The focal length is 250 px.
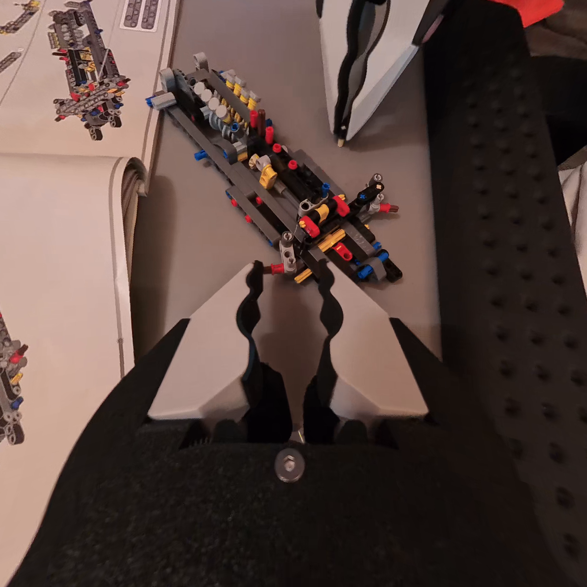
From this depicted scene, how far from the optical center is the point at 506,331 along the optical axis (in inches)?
6.16

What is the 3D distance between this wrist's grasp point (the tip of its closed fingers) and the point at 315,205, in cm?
4.6

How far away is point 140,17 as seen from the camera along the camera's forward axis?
22.2 centimetres

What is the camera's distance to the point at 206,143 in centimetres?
18.5

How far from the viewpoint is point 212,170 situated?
0.627ft

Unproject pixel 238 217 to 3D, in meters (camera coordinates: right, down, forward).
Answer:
(-0.041, -0.056, 0.183)

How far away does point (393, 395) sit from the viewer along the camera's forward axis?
67 millimetres

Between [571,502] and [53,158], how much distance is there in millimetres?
363

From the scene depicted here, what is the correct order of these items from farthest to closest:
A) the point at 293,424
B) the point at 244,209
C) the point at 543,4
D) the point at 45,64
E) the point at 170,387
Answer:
the point at 543,4, the point at 45,64, the point at 244,209, the point at 293,424, the point at 170,387

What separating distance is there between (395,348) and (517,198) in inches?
7.56

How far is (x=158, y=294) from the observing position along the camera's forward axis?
0.163m

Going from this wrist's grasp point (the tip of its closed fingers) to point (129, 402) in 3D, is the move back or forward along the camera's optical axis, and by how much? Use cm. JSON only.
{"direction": "back", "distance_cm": 8.7}

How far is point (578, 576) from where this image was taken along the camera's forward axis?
0.124m

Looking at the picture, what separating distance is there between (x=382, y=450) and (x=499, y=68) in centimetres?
33.7

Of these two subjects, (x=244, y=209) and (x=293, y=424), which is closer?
(x=293, y=424)

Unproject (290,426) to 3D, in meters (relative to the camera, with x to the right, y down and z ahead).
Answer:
(-0.002, 0.080, 0.149)

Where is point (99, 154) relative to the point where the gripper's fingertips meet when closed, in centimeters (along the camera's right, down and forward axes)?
(-14.3, -8.7, 2.8)

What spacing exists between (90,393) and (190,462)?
131 mm

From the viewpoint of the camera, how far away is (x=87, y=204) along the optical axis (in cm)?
14.6

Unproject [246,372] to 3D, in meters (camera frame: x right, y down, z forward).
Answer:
(-0.014, 0.023, 0.073)

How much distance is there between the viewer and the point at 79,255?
0.144 meters

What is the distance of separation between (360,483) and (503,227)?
0.681 ft

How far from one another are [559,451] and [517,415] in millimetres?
28

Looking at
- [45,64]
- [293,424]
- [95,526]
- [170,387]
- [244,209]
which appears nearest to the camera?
[95,526]

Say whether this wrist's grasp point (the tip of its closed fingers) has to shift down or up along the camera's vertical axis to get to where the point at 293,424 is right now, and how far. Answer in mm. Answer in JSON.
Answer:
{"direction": "down", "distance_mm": 94}

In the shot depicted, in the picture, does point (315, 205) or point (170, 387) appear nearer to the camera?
point (170, 387)

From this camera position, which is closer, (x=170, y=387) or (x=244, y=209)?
(x=170, y=387)
